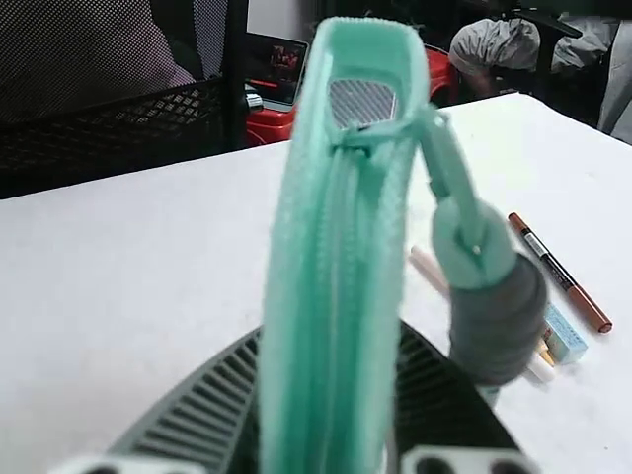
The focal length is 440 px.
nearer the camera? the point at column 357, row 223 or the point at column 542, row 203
the point at column 357, row 223

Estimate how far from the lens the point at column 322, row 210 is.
94 mm

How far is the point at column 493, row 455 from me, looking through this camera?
77 mm

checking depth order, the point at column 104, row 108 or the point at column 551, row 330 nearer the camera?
the point at column 551, row 330

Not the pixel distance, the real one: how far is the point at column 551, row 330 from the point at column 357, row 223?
281 mm

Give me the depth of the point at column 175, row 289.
350 mm

